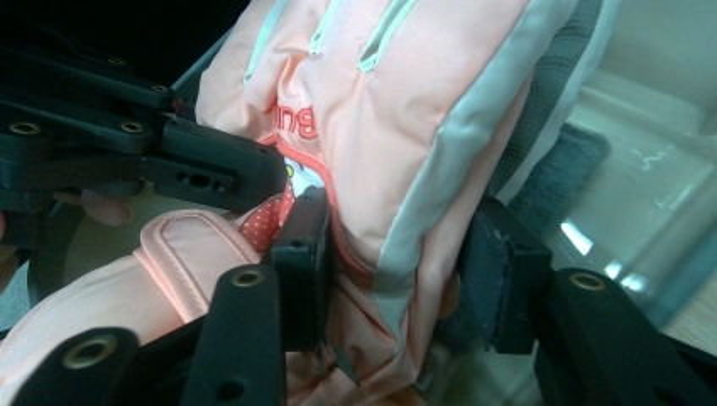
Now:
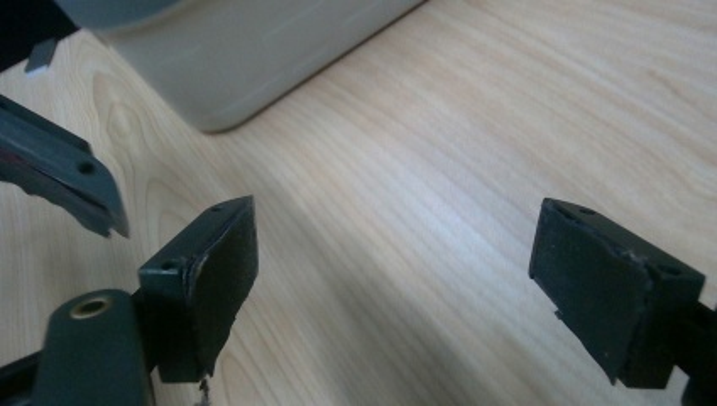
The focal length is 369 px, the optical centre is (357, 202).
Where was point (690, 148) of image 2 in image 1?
out of view
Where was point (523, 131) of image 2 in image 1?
out of view
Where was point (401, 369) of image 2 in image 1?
out of view
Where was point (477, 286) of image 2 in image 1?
out of view
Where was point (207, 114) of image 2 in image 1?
out of view
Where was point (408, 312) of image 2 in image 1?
out of view
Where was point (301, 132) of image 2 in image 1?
out of view
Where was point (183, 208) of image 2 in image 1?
out of view
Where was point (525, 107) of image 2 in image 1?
out of view
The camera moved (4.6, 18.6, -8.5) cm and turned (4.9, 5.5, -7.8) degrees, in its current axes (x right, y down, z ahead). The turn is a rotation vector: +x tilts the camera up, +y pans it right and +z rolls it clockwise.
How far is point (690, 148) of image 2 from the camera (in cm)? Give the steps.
In image 1: out of view, so can't triangulate
Depth ≈ 14.7 cm
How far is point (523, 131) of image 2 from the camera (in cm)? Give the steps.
In image 1: out of view, so can't triangulate
Depth ≈ 16.9 cm
